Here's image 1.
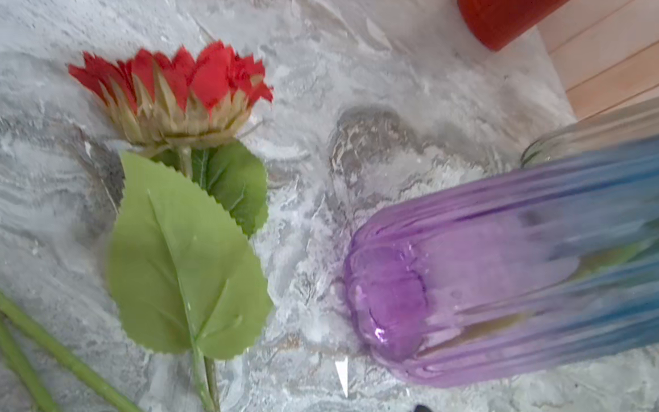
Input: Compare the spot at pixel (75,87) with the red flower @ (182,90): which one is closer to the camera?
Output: Between the spot at pixel (75,87) and the red flower @ (182,90), the one closer to the camera is the red flower @ (182,90).
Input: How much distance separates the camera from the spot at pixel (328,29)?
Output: The spot at pixel (328,29) is at a depth of 13.3 inches.
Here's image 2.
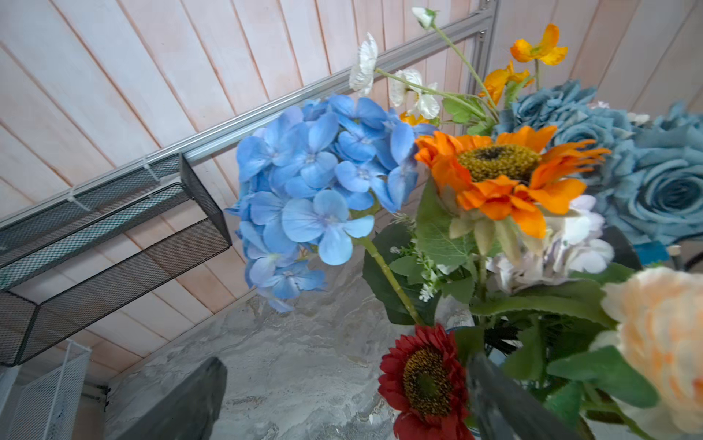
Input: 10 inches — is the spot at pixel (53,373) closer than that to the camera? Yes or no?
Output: no
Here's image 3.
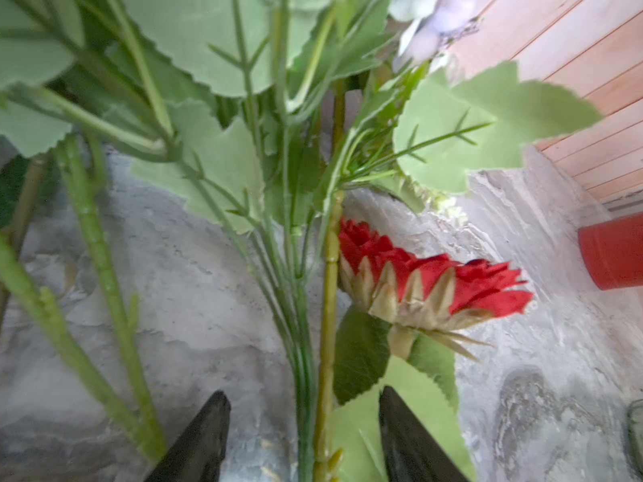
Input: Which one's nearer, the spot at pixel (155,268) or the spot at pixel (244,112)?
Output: Of the spot at pixel (155,268) and the spot at pixel (244,112), the lower depth value goes to the spot at pixel (244,112).
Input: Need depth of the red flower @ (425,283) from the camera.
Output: By my estimate, the red flower @ (425,283) is 4.4 inches from the camera.
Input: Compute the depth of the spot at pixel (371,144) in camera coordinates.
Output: The spot at pixel (371,144) sits 5.0 inches from the camera.
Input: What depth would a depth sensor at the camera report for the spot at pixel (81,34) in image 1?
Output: The camera is separated from the spot at pixel (81,34) in image 1 by 7.6 inches.
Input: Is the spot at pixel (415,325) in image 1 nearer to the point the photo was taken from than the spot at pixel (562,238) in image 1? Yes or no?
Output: no
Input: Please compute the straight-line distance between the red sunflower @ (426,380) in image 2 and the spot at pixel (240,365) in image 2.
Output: As the crow flies, the red sunflower @ (426,380) in image 2 to the spot at pixel (240,365) in image 2 is 18.4 inches.
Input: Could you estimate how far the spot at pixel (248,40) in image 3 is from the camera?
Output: The image puts the spot at pixel (248,40) in image 3 at a depth of 2.6 inches.
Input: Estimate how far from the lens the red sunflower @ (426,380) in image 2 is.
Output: The distance from the camera to the red sunflower @ (426,380) in image 2 is 8.6 inches.
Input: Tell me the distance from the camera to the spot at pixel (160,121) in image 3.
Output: Seen from the camera, the spot at pixel (160,121) in image 3 lies at a depth of 2.8 inches.
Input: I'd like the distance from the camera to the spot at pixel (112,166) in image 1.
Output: The distance between the lens and the spot at pixel (112,166) in image 1 is 7.1 inches.
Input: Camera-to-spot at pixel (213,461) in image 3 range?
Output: From the lens, the spot at pixel (213,461) in image 3 is about 3.0 inches away.
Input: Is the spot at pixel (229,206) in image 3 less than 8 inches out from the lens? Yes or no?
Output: yes
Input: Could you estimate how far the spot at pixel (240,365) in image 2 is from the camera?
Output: The depth at the spot at pixel (240,365) in image 2 is 21.3 inches.
